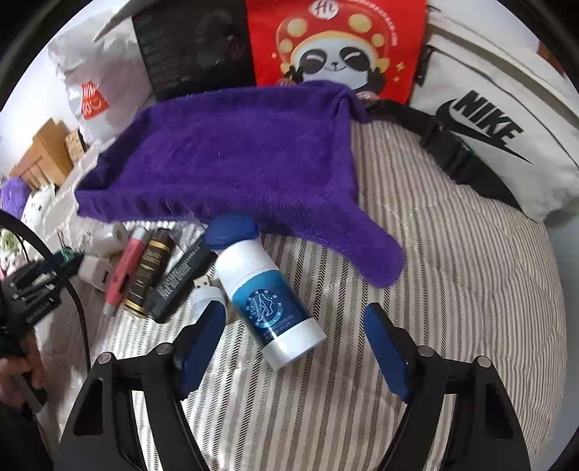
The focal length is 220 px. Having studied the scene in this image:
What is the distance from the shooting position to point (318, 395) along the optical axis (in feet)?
0.375

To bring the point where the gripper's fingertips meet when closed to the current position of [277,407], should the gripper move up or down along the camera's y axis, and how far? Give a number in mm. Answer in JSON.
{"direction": "down", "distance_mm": 64}

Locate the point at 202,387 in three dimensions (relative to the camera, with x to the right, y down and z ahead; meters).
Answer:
(-0.061, 0.094, 0.118)

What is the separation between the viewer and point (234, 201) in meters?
0.148

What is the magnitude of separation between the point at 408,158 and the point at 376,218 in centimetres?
10.8

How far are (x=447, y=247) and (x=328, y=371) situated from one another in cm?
14.0

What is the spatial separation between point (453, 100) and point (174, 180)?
0.352 m

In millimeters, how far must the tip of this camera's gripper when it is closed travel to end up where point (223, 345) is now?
56

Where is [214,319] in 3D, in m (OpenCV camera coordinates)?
(-0.036, 0.033, 0.092)

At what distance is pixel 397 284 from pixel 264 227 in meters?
0.107

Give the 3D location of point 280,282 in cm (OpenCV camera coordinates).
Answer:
(-0.7, 2.0, 12.4)

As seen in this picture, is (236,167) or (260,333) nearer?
(260,333)

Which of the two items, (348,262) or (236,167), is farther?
(236,167)

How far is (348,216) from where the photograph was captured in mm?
136

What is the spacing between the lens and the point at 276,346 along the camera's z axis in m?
0.103

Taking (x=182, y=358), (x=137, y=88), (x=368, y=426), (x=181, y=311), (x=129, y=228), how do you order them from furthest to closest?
(x=137, y=88) > (x=129, y=228) > (x=181, y=311) > (x=368, y=426) > (x=182, y=358)

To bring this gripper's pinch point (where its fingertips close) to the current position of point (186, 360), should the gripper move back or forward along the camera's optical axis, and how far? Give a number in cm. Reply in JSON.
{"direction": "back", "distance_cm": 6.5}

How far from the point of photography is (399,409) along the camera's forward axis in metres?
0.104

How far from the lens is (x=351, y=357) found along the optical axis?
126mm

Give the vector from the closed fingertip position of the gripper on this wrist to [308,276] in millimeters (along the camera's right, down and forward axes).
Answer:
(9, -15, 25)

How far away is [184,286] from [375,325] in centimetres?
12.9

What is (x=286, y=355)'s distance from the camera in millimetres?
101

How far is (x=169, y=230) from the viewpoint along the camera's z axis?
6.71 inches

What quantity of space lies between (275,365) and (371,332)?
0.171 ft

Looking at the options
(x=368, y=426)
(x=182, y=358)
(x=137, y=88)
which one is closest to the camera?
(x=182, y=358)

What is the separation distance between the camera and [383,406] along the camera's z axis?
107 millimetres

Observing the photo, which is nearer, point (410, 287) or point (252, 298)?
point (252, 298)
